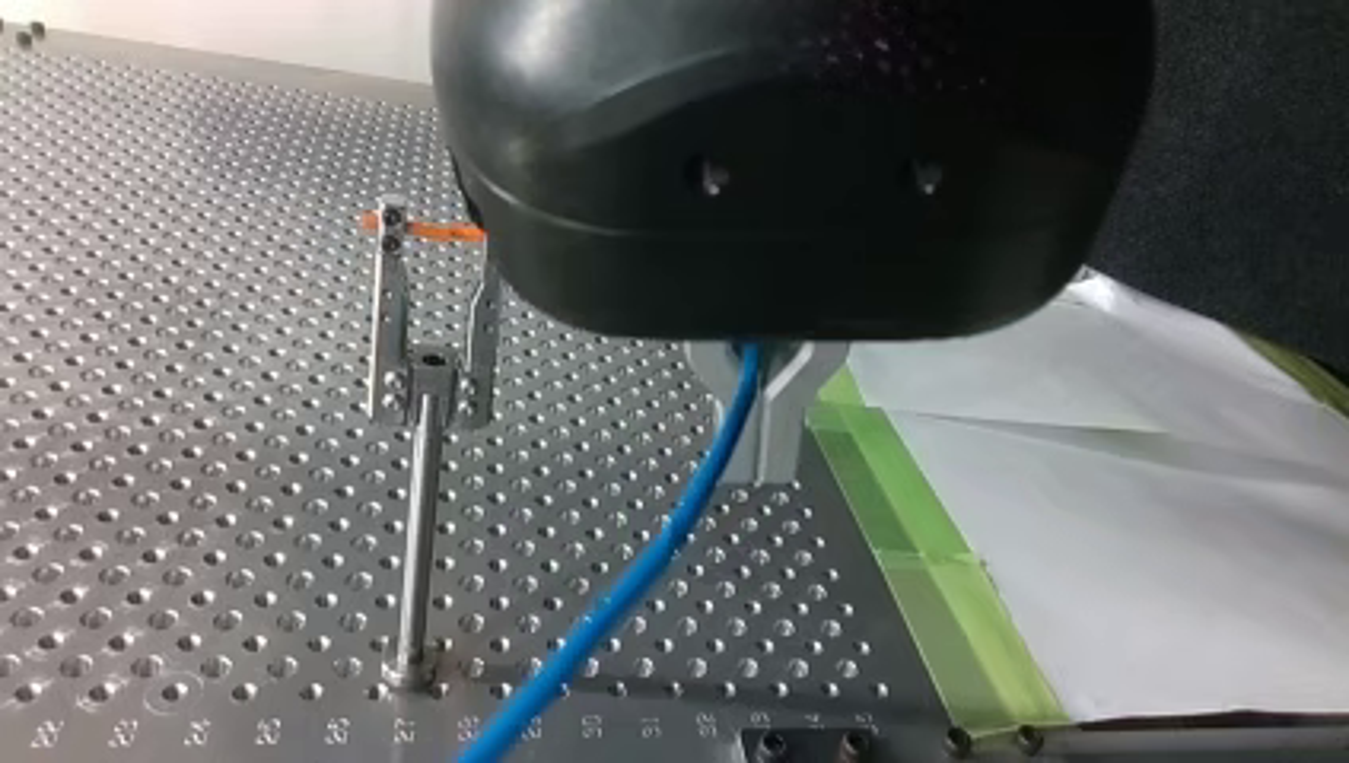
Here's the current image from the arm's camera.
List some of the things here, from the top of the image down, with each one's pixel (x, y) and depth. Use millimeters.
metal fork-shaped stand: [418, 386], 260 mm
white paper sheet: [1159, 513], 516 mm
green tape: [984, 675], 382 mm

